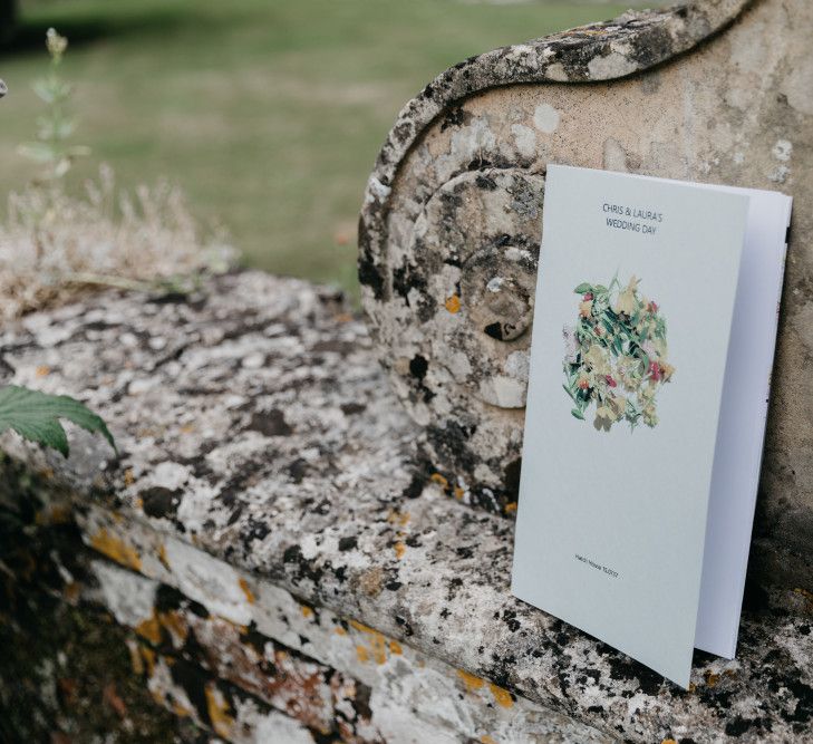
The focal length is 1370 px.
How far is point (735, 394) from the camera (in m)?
0.574
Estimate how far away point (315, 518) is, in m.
0.739
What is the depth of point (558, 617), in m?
0.653
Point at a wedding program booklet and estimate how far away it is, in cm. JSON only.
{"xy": [646, 411], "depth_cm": 59.3}
